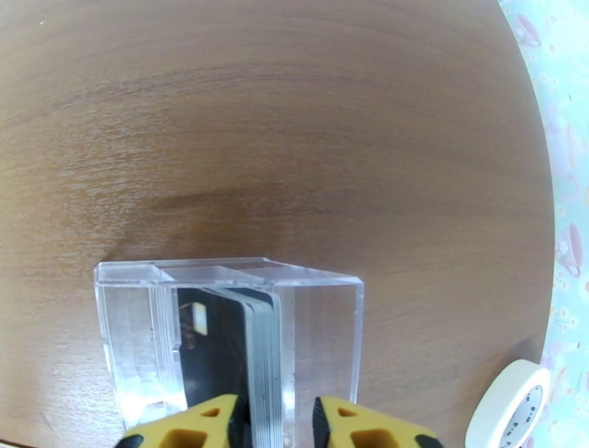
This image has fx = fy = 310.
- the white tape roll @ 512,404 L-R distance from jaws: 198 mm right.
- fingertip approach distance the white tape roll @ 512,404: 44 mm.
